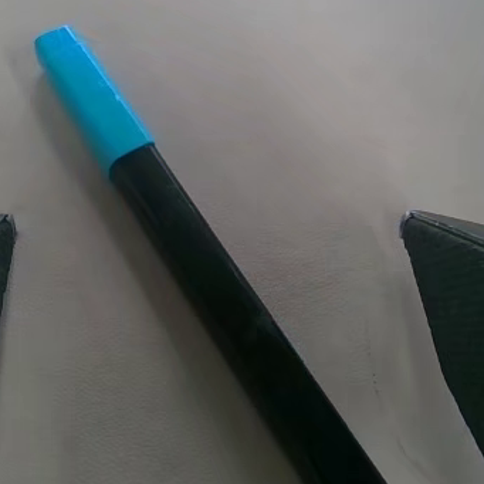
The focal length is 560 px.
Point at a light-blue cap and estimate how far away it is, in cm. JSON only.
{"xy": [91, 95], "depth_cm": 10.8}
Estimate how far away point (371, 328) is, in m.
0.098
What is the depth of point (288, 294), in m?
0.100
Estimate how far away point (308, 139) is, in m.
0.116
